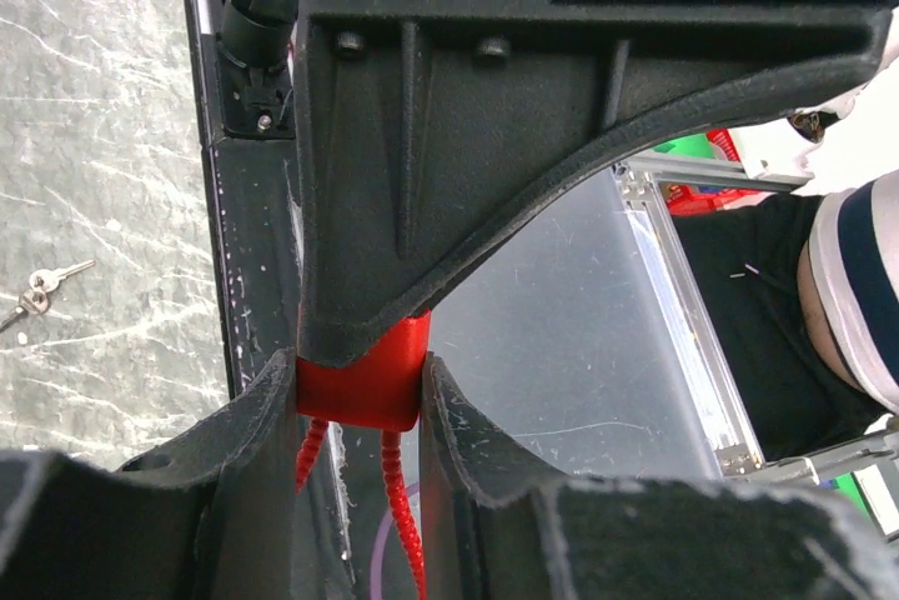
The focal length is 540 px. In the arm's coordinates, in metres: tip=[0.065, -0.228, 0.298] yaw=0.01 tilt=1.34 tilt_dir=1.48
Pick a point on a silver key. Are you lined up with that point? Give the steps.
Silver key: at (44, 280)
Going straight down, the gripper lands at: (368, 366)
Gap right in the picture ≈ -0.154 m
Gap up in the picture ≈ 0.129 m
Picture right, in the arm's axes = (cos(yaw), sin(yaw)) = (cos(0.01), sin(0.01)) = (1.000, 0.010)
Picture up, in the arm's axes = (-sin(yaw), cos(yaw)) = (-0.010, 1.000)
Move = gap right · picture right + gap up · picture up = -0.154 · (1.000, 0.010) + 0.129 · (-0.010, 1.000) = (-0.155, 0.127) m
New position = tip + move = (0.065, -0.228) + (-0.155, 0.127) = (-0.090, -0.101) m
Distance to move = √((-0.155)² + 0.127²) = 0.200 m
Lined up (within 0.02 m)? 0.200 ≥ 0.02, so no
